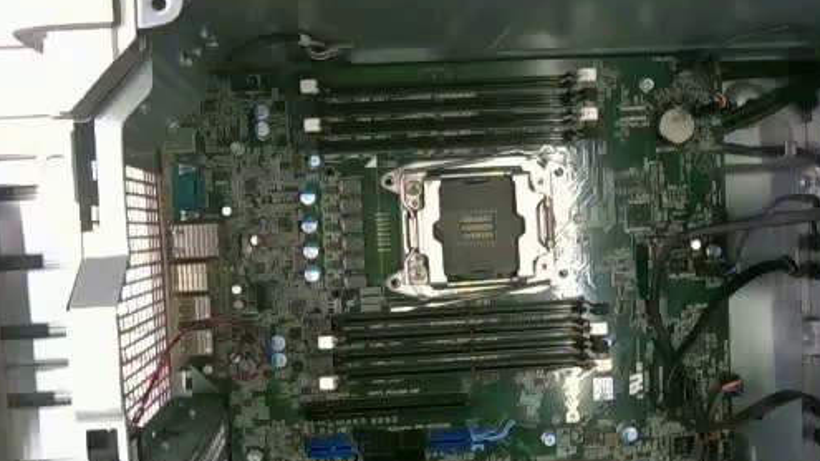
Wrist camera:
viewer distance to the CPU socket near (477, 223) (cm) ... 36.2
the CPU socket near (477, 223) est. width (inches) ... 3.3
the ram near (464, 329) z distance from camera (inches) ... 14.4
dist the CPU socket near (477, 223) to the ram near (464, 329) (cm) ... 6.0
